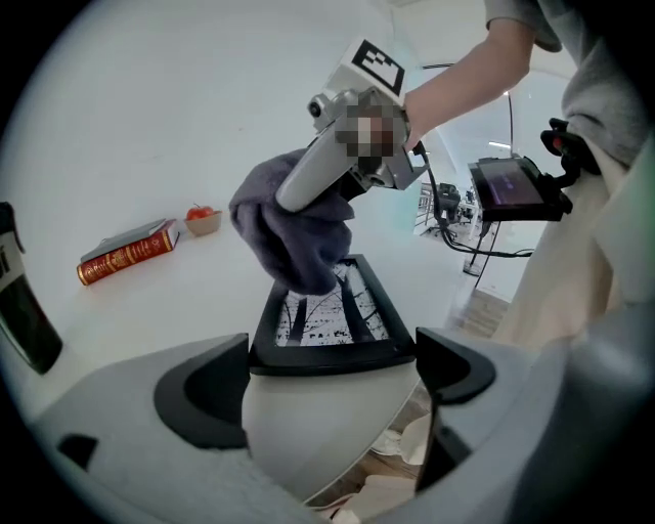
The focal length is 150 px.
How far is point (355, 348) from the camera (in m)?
0.097
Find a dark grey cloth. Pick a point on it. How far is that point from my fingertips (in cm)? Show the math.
Where the fingertips would meet: at (340, 331), depth ≈ 11.0 cm
Dark grey cloth: at (299, 248), depth ≈ 12.7 cm
Forward = object depth − fingertip depth = 12.7 − 11.0 = 1.7 cm
Right of the fingertips ≈ -3.3 cm
Down from the fingertips ≈ -6.4 cm
Straight-line distance = √(forward² + right² + down²) = √(1.7² + (-3.3)² + (-6.4)²) = 7.4 cm
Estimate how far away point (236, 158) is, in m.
0.424
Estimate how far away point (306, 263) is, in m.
0.129
